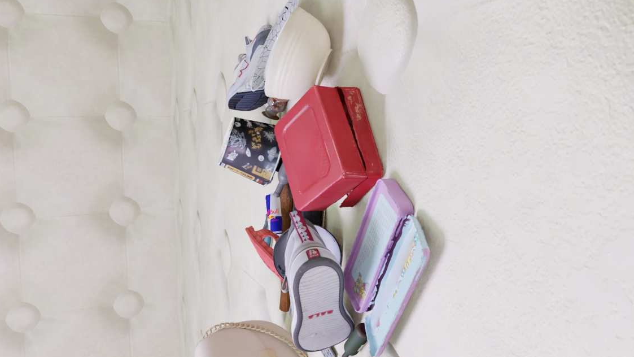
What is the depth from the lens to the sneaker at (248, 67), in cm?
113.5
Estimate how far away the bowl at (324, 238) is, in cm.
87.1
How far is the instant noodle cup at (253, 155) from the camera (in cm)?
106.6
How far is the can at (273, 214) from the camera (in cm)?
112.1
